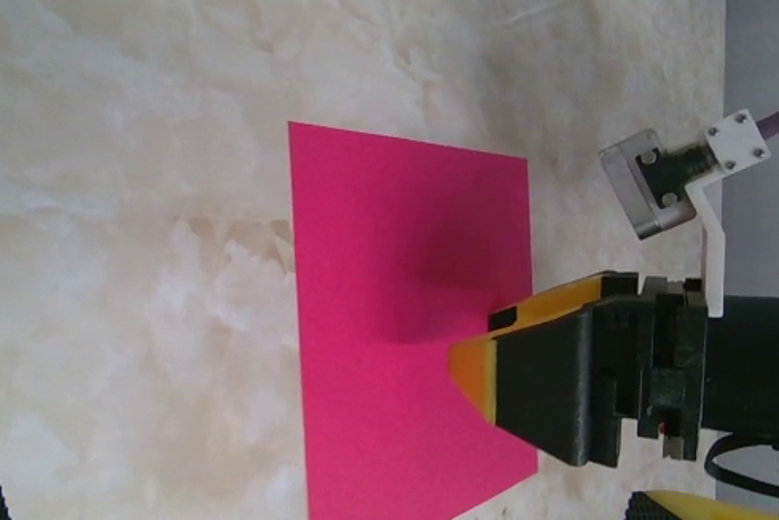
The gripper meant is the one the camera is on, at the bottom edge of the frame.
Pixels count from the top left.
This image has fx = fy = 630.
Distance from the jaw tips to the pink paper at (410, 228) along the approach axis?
About 0.212 meters
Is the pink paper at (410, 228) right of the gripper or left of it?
Right
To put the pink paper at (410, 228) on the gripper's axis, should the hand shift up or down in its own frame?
Down
